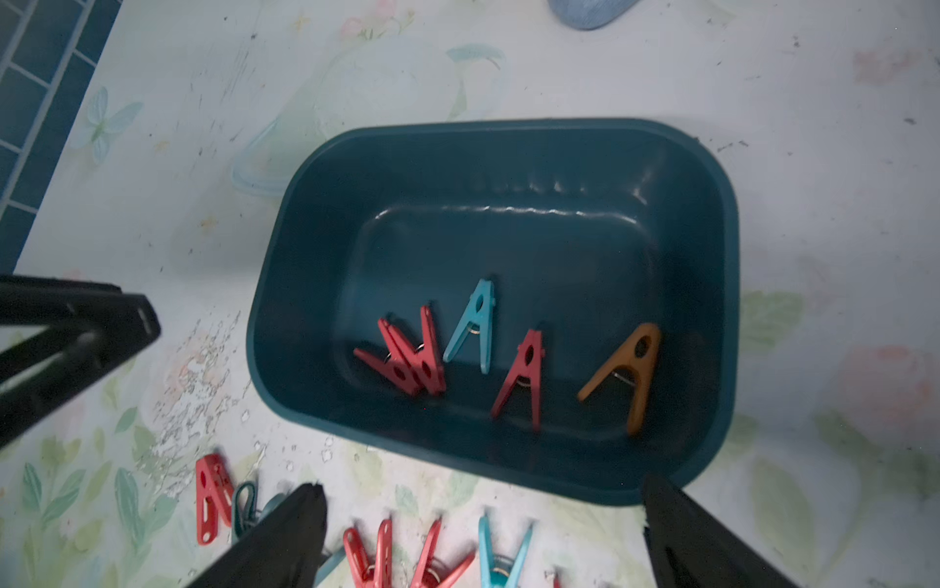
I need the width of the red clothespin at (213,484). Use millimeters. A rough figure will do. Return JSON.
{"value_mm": 27}
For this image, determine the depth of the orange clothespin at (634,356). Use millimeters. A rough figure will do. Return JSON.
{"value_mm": 186}
